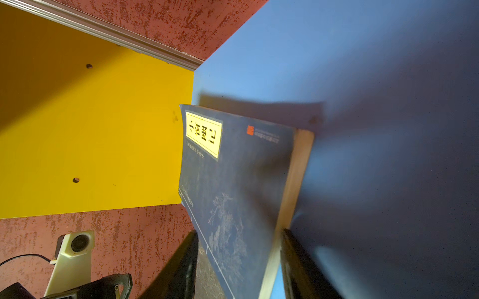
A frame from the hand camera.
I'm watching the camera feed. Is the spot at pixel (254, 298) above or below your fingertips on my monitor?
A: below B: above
A: below

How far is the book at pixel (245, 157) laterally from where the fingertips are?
Right by 0.7 cm

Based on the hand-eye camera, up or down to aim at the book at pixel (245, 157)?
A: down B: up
B: up

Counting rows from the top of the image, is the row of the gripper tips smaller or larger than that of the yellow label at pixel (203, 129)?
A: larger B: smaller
A: larger

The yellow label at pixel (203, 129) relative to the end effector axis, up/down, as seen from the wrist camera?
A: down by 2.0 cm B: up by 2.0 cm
B: up by 2.0 cm

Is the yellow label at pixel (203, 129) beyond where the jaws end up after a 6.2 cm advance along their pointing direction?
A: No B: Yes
B: Yes

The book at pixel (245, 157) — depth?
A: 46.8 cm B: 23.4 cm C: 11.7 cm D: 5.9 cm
C: 11.7 cm

